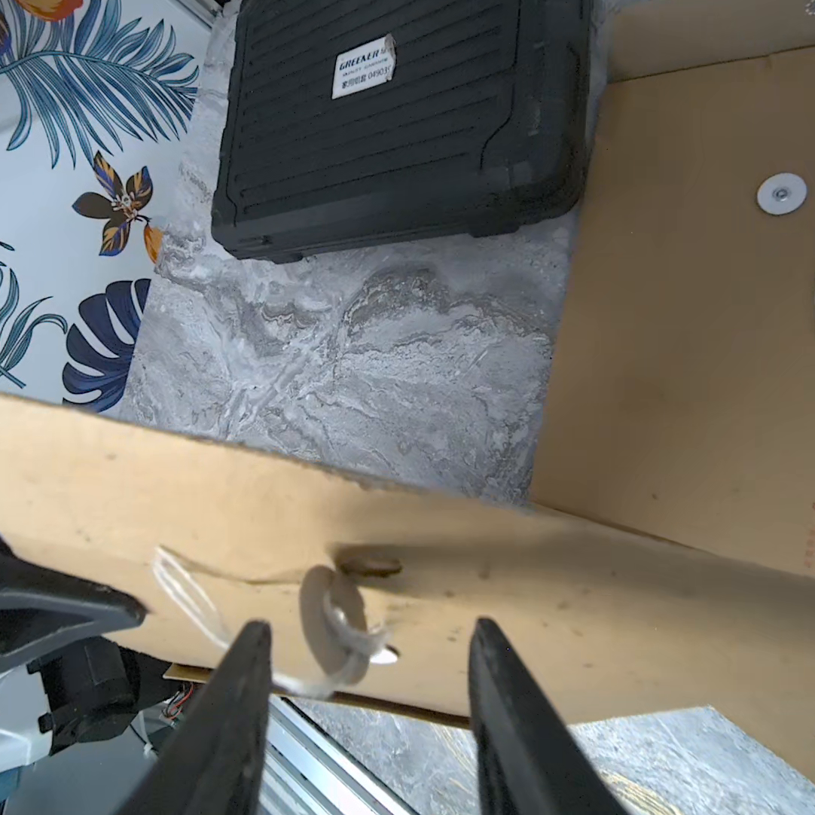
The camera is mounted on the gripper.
Q1. Hit the white disc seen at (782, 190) sideways toward the farthest side edge of the frame. Which way is that, right or left?
[A] right
[B] left
A1. [B] left

Q2. If I widen the canvas only on the side where the white disc lies relative to the gripper, do I extend the right or left edge?
[A] left
[B] right
A2. [B] right

